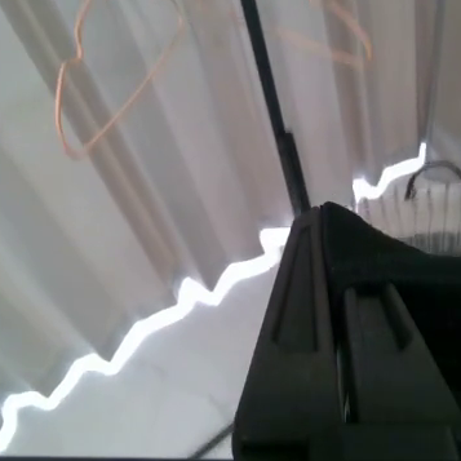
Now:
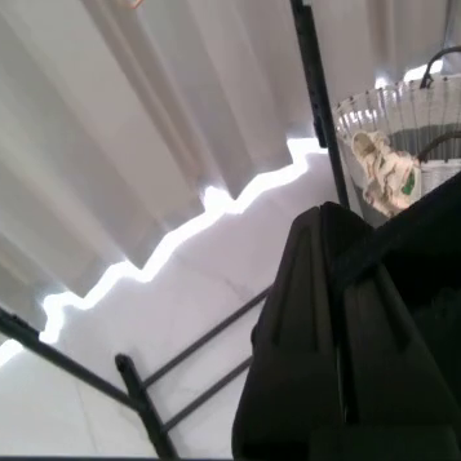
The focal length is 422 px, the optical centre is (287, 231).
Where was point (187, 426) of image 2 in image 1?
out of view
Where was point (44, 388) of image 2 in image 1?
out of view
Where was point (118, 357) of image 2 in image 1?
out of view
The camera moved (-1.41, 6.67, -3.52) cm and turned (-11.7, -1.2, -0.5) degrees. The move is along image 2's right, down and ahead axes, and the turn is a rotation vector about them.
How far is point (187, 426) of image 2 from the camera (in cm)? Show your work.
In image 1: out of view, so can't triangulate
Depth by eye ≈ 106.3 cm
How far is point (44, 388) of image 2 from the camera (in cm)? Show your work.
In image 1: out of view, so can't triangulate
Depth by eye ≈ 119.6 cm
